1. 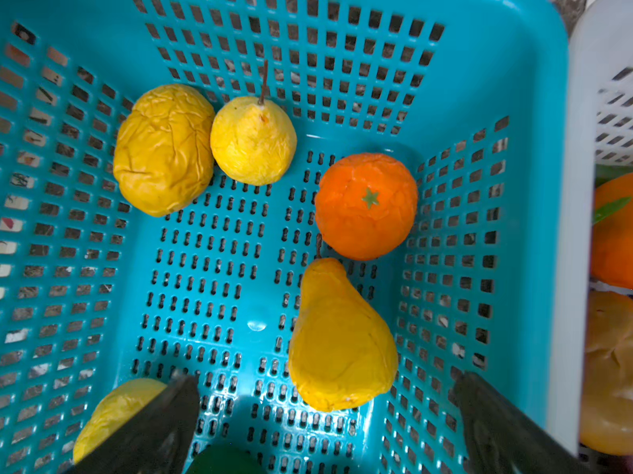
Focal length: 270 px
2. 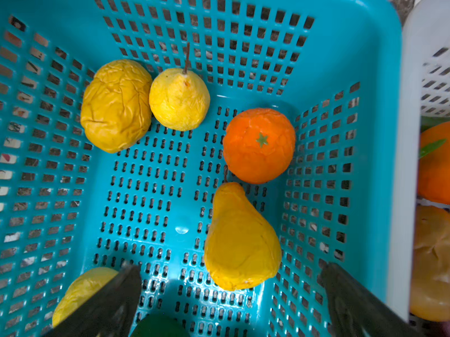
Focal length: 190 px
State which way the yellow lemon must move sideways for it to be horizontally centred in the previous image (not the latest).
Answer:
right
